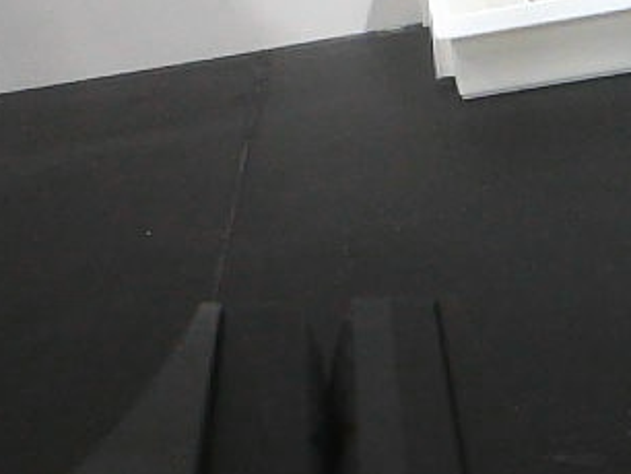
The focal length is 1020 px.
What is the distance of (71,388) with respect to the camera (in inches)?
18.74

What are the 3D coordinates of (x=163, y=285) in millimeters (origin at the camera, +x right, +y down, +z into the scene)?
(-80, 25, 544)

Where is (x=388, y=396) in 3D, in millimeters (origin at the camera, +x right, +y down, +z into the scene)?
(7, 15, 97)

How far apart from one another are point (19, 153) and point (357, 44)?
0.289m

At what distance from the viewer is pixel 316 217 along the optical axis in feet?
1.909

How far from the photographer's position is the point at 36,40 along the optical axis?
2.927ft

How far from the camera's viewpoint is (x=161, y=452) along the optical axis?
9.0cm

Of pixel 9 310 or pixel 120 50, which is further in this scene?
pixel 120 50

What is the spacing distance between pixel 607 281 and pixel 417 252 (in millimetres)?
99

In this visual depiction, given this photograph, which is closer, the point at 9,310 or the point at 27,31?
the point at 9,310

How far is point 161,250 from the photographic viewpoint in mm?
582

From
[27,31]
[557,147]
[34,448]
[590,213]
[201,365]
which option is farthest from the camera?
[27,31]

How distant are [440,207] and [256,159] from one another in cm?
15.8

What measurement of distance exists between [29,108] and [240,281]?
40.8 centimetres

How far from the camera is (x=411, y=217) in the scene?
559 millimetres

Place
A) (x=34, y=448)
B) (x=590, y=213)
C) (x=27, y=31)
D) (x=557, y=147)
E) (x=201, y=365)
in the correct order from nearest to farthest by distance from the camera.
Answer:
(x=201, y=365), (x=34, y=448), (x=590, y=213), (x=557, y=147), (x=27, y=31)

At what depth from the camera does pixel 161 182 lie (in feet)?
2.190

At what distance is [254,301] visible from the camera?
51.2 centimetres

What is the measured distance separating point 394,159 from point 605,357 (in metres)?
0.241

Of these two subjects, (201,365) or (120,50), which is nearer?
(201,365)

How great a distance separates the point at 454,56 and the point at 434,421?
1.984 feet

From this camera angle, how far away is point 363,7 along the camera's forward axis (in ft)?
2.864

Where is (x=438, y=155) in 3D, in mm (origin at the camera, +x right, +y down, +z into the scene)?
(75, -50, 621)
